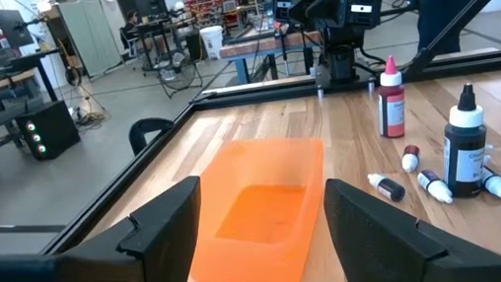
If you stood in front of the camera, facing it, which way, right or left, would you turn your head to look straight at the black-tipped bottle seen at [465, 131]?
left
Would turning the camera right swing it toward or away from the red bottle seen at [392, 90]?
toward
A gripper starting at the camera moves straight at a fixed speed. Which of the red bottle seen at [392, 90] or the black-tipped bottle seen at [465, 131] takes less time to reach?
the black-tipped bottle
Which side of the black-tipped bottle seen at [465, 131] would you tap to send it away from the middle of the picture, right or left?
left
Before grasping, the arm should get the red bottle seen at [392, 90] into the image centre. Should the camera yaw right or left?
right
